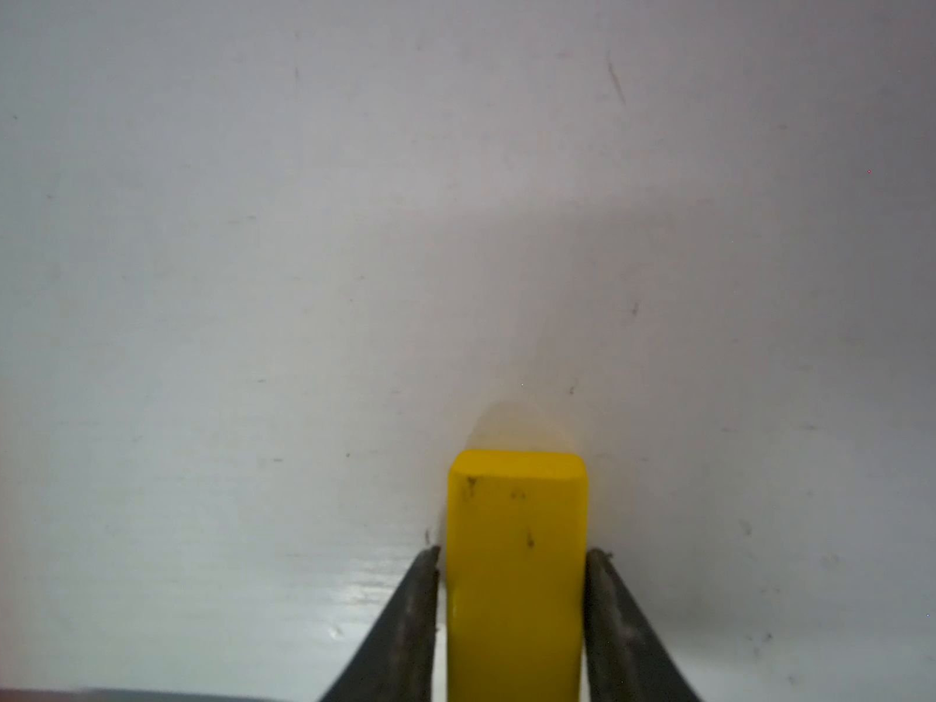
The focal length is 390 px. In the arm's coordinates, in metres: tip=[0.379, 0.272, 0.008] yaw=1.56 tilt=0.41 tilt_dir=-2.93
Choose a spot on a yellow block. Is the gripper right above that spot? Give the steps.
Yellow block: at (517, 495)
Going straight down, the gripper lands at: (519, 577)
Error right in the picture ≈ 0.000 m
Error up in the picture ≈ 0.026 m
Picture right, in the arm's axes = (cos(yaw), sin(yaw)) = (cos(1.56), sin(1.56)) = (0.011, 1.000)
Picture up, in the arm's axes = (-sin(yaw), cos(yaw)) = (-1.000, 0.011)
Move = error right × picture right + error up × picture up = 0.000 × (0.011, 1.000) + 0.026 × (-1.000, 0.011) = (-0.026, 0.000) m
New position = tip + move = (0.379, 0.272) + (-0.026, 0.000) = (0.353, 0.272) m
Length of the move = √((-0.026)² + 0.000²) = 0.026 m
Lined up (within 0.02 m)? 0.026 ≥ 0.02, so no
